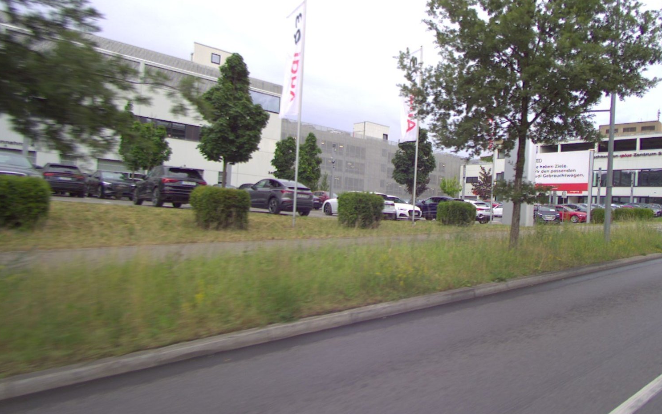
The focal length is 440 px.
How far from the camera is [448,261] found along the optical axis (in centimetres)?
887

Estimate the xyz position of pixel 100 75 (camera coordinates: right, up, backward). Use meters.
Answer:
(-2.55, 1.41, -5.12)

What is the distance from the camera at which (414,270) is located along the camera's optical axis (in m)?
7.75

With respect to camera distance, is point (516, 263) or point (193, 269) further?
point (516, 263)

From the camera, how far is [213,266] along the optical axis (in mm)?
6780

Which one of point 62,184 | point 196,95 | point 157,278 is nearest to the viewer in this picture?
point 196,95

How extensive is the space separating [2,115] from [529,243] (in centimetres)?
1152

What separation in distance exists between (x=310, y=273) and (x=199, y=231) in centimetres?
680

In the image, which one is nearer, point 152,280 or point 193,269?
point 152,280

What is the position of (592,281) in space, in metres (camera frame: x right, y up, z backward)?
(5.41, -1.49, -8.75)

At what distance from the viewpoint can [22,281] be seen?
5584mm

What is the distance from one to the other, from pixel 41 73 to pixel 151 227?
8.50 metres

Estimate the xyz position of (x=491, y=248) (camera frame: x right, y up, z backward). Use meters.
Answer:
(3.91, -0.97, -10.51)

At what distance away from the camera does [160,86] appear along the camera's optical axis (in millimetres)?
5280

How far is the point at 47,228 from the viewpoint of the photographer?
11.1 m

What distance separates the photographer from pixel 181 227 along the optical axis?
13.2 meters

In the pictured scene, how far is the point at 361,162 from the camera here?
259 feet

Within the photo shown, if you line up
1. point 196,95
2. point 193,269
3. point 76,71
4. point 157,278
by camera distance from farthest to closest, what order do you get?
point 193,269 > point 157,278 > point 196,95 > point 76,71

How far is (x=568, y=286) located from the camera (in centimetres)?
823

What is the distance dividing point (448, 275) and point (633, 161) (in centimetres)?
7096

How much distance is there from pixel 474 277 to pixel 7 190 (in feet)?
33.7

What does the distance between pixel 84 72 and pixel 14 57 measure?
648mm
